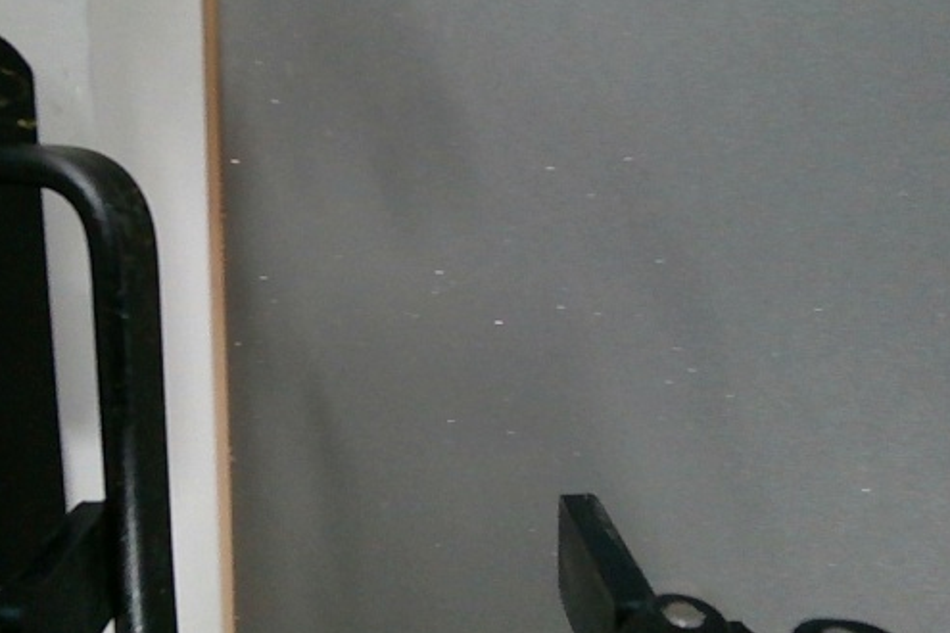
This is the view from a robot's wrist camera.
Must the jaws be moved left so they line up with the handle bar @ (137, 411)?
Yes.
